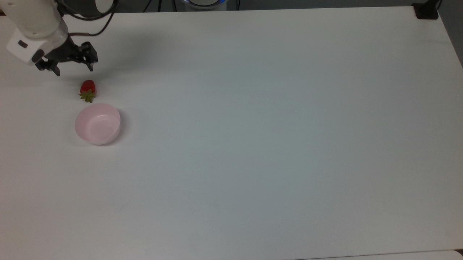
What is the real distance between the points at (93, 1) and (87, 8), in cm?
2.0
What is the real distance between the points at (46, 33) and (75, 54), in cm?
13.8
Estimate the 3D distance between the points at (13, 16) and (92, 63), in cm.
27.6
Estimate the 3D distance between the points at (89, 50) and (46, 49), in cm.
11.8
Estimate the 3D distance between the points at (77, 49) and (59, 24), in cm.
11.8
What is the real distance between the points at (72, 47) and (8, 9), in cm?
19.0
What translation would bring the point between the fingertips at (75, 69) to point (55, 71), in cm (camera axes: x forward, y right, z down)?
-3.3, -3.7, 1.1
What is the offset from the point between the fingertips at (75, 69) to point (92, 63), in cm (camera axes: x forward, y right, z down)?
-1.4, 5.5, -1.6
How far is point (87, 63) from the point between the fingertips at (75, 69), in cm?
6.4
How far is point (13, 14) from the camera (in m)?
0.596
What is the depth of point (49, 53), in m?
0.737
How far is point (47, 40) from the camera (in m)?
0.679
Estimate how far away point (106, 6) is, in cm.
65.3
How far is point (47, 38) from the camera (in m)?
0.678
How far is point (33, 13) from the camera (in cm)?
60.8
